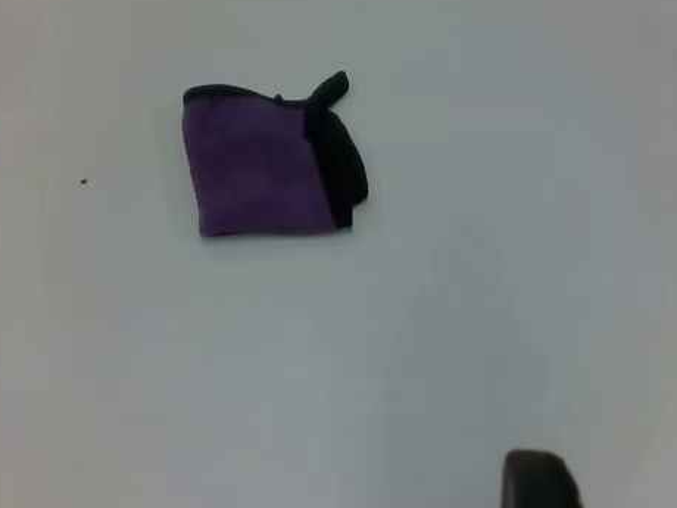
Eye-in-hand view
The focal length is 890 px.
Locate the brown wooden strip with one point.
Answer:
I don't see a brown wooden strip.
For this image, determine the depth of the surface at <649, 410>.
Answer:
49.5 centimeters.
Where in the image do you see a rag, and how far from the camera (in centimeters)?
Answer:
<264, 168>, 56.9 centimeters
